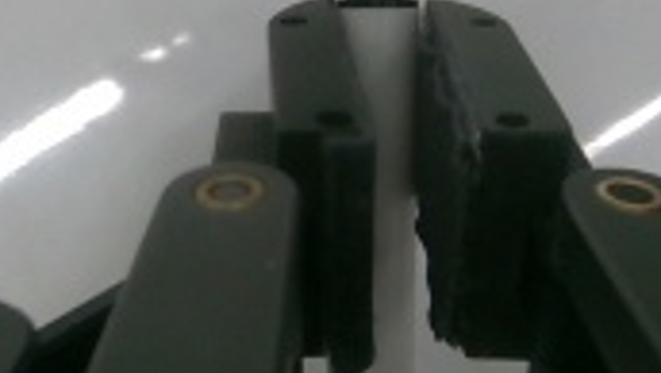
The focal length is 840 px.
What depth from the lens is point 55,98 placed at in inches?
5.06

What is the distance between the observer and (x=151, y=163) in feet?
0.41

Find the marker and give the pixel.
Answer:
(378,324)

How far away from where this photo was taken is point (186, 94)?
0.13 metres

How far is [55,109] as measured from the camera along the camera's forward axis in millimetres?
129

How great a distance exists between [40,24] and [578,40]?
8.7 cm

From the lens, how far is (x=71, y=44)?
12.9cm

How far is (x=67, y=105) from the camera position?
129 mm

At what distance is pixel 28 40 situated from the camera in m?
0.13

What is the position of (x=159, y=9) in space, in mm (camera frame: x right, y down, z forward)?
(-27, -28, 130)

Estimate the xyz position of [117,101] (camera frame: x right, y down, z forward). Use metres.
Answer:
(-0.033, -0.013, 0.129)

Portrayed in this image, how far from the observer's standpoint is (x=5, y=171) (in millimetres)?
128
